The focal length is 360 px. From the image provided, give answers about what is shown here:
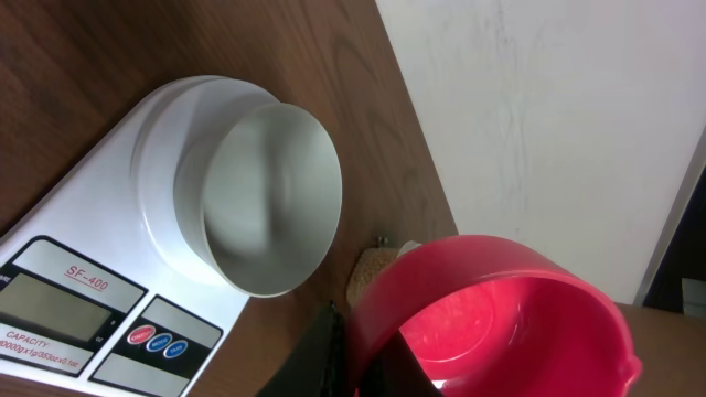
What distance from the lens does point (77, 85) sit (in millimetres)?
195

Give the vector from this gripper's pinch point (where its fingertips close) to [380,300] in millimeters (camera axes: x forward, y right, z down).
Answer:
(-16, 6, -11)

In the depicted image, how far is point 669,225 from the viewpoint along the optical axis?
0.561 metres

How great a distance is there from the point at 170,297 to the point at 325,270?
19.9 centimetres

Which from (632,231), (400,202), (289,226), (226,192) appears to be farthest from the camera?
(632,231)

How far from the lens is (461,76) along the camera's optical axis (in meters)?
0.484

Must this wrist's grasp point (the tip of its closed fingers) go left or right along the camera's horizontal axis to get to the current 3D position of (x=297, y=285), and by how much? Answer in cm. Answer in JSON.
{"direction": "left", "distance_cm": 3.8}

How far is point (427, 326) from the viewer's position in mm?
101

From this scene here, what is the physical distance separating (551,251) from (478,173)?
0.900 feet

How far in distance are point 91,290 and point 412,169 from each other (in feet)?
1.521

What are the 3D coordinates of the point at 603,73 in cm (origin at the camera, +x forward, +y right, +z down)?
(40.8, 28.4, -14.4)

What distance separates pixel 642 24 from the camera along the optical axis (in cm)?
35.5

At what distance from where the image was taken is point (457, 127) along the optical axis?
1.851 ft

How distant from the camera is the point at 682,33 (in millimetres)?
349

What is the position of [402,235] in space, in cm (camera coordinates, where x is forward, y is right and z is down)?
(57.4, 7.3, 5.9)

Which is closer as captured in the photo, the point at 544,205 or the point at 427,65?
the point at 427,65

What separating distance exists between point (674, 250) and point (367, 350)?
0.758 m

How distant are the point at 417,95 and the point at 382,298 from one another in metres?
0.502

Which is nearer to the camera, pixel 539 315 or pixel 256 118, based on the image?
pixel 539 315

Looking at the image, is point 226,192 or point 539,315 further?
point 226,192

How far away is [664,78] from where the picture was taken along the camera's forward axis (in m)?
0.389

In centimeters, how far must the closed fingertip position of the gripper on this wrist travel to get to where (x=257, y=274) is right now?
15.7

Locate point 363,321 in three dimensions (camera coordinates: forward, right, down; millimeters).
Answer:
(78, 2, 27)

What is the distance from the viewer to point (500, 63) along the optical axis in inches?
17.60

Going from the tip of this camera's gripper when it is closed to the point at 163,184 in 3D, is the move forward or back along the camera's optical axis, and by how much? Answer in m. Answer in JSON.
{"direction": "forward", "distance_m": 0.109}

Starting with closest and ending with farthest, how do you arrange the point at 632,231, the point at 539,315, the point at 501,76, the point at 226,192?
the point at 539,315, the point at 226,192, the point at 501,76, the point at 632,231

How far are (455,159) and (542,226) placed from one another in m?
0.232
